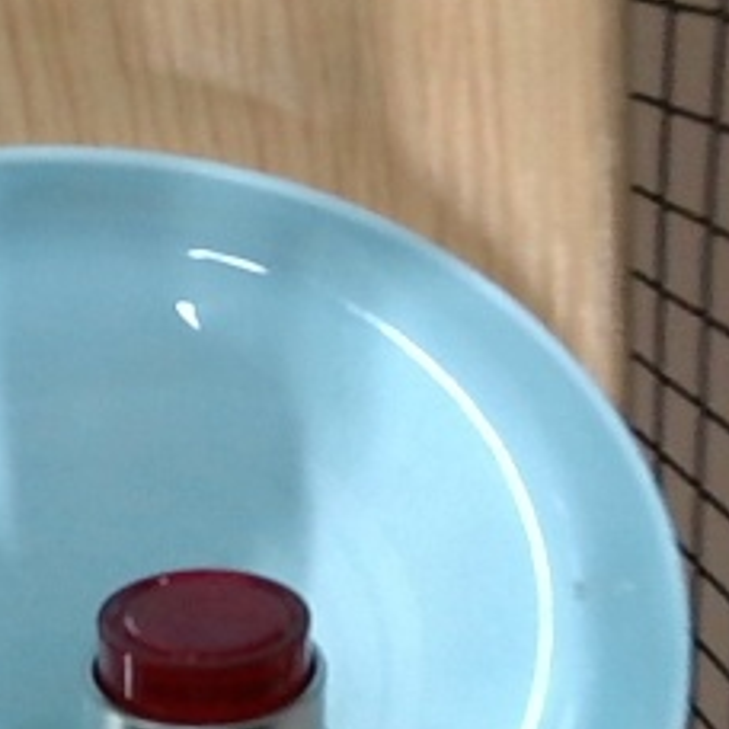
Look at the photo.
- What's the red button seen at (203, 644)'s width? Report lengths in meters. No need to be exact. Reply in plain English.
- Somewhere near 0.02 m.
